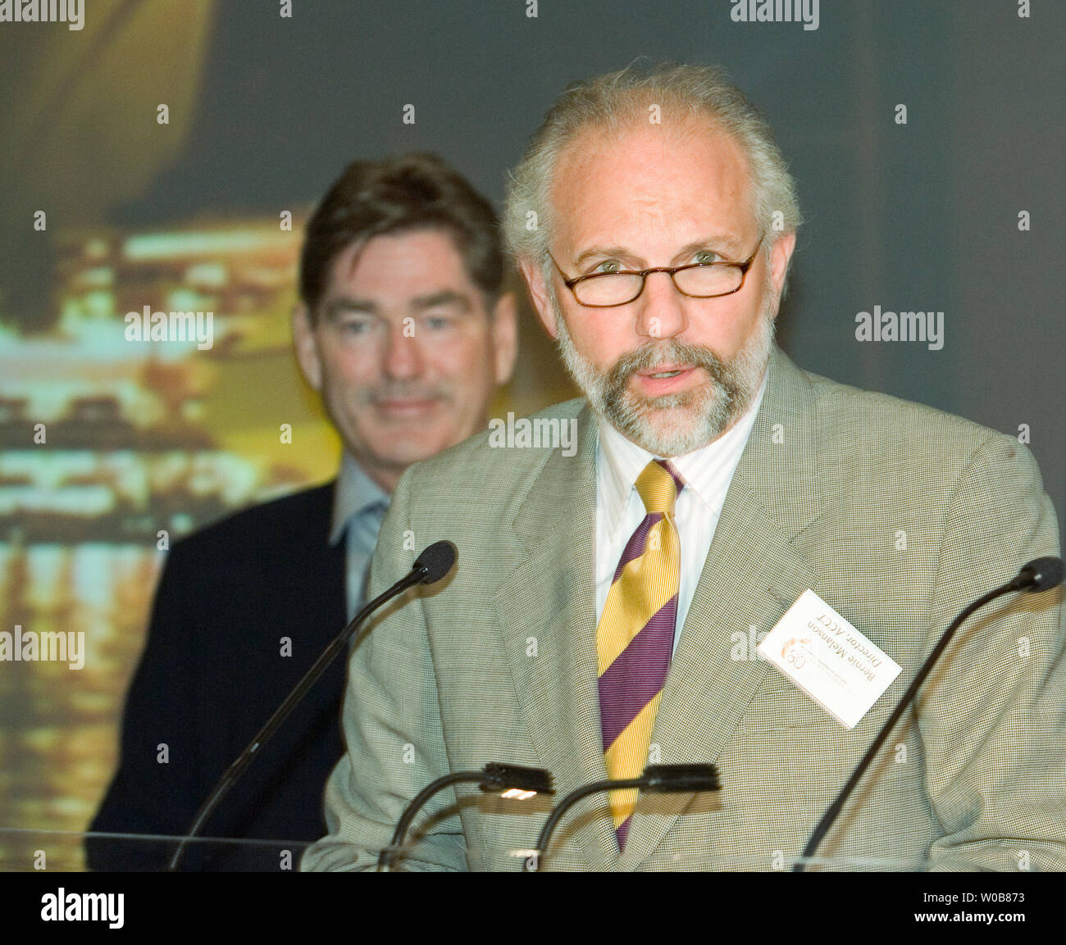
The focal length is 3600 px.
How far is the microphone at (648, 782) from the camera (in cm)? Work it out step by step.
Edge pixels: (527, 856), (718, 771)
True size parallel to the image plane ≈ 12.3 cm
Size in pixels = √((718 − 527)² + (856 − 771)²) = 209 px
Depth = focal length × true size ÷ size in pixels = 3600 × 12.3 ÷ 209 = 211.9 cm
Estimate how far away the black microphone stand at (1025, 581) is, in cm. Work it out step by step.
Edge pixels: (1065, 563), (794, 866)
True size parallel to the image plane ≈ 24.6 cm
Size in pixels = √((1065 − 794)² + (866 − 563)²) = 407 px
Depth = focal length × true size ÷ size in pixels = 3600 × 24.6 ÷ 407 = 217.6 cm
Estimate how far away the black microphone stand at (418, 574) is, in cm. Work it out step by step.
Edge pixels: (456, 547), (172, 855)
True size parallel to the image plane ≈ 26.1 cm
Size in pixels = √((456 − 172)² + (855 − 547)²) = 419 px
Depth = focal length × true size ÷ size in pixels = 3600 × 26.1 ÷ 419 = 224.2 cm
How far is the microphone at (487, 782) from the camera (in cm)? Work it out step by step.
Edge pixels: (379, 857), (551, 775)
True size parallel to the image plane ≈ 11.4 cm
Size in pixels = √((551 − 379)² + (857 − 775)²) = 191 px
Depth = focal length × true size ÷ size in pixels = 3600 × 11.4 ÷ 191 = 214.9 cm
